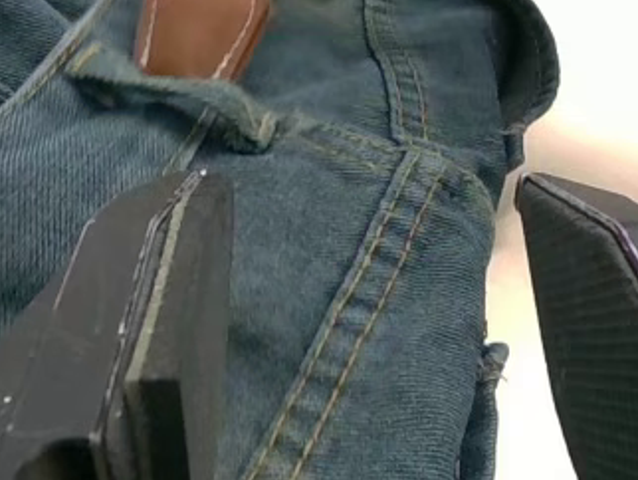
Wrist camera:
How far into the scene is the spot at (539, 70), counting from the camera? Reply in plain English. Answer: Somewhere near 24.1cm.
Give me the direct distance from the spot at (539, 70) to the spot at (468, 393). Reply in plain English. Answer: They're about 12.0cm apart.
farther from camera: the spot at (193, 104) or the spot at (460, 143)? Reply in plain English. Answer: The spot at (460, 143) is deeper.
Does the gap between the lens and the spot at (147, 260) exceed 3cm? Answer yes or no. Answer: yes
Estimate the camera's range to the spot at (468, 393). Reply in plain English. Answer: The spot at (468, 393) sits about 16.6cm away.
